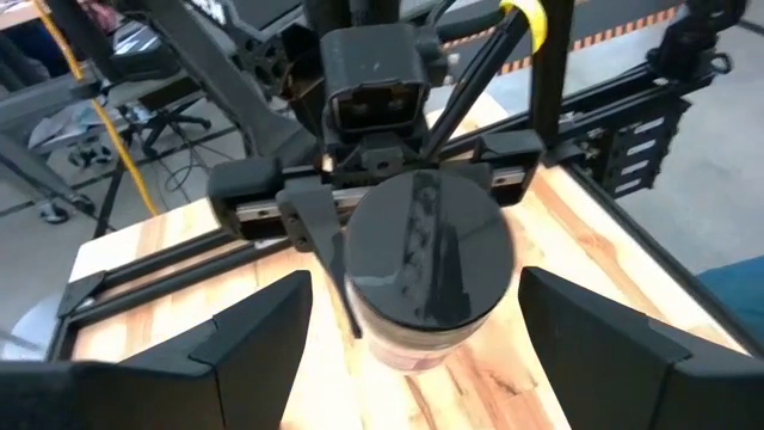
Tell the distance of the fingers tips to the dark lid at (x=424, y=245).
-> 1.3 centimeters
